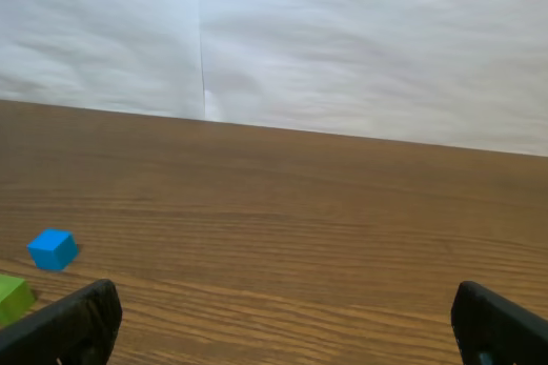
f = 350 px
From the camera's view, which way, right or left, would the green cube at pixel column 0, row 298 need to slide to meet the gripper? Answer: right
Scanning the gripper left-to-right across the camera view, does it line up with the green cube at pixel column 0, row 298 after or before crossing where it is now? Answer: before
